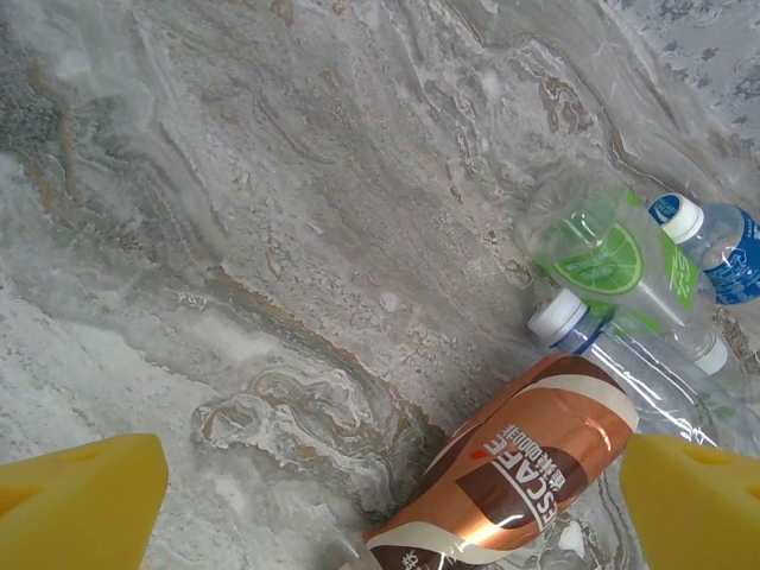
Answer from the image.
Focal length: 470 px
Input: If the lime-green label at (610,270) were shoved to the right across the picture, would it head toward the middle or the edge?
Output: the edge
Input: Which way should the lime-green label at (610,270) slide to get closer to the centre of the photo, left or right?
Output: left
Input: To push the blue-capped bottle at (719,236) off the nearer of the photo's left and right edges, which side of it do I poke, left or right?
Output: left
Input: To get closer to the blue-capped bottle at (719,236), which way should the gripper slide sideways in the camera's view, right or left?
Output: right
